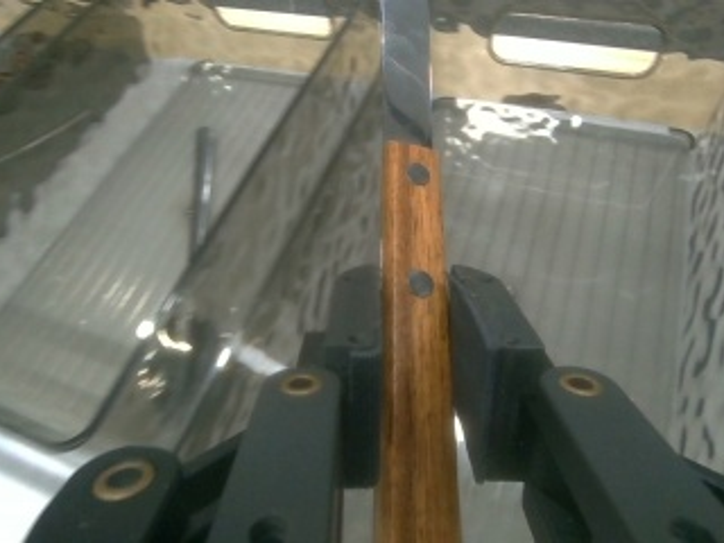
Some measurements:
Question: How far does point <84, 227> lie from the point of view of this shot?
Answer: About 29.0 cm from the camera.

Question: How far does point <297, 473> lie from the point of view of this shot?
Answer: About 5.1 cm from the camera.

Question: How far does point <145, 62> lie from the point of view of this shot?
Answer: About 33.4 cm from the camera.

Question: How far does point <399, 421> lie from the point of view of this shot?
Answer: About 8.0 cm from the camera.

